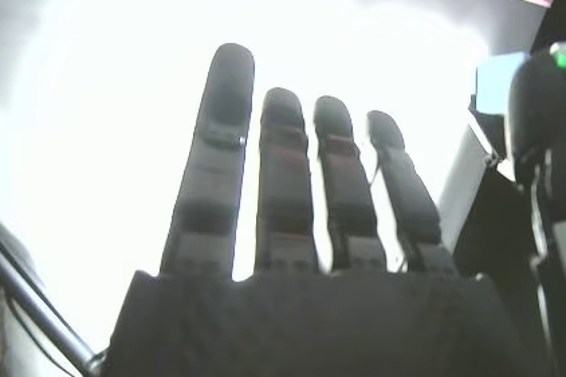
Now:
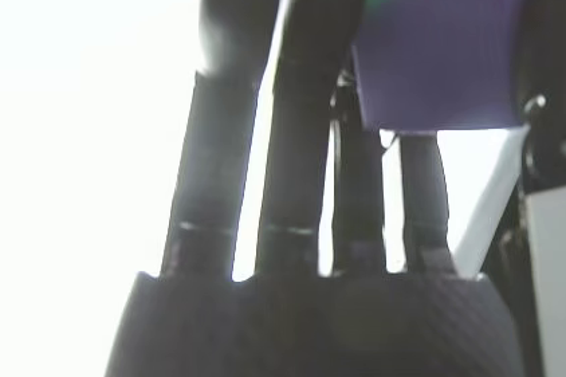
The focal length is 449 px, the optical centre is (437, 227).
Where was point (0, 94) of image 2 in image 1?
[128, 24]
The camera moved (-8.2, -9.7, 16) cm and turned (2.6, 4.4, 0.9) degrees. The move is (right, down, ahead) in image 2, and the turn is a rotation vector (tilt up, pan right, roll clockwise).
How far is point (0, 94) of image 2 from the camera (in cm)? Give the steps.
In image 1: (128, 24)
Lens distortion: too large to triangulate
Depth ≈ 25.1 cm
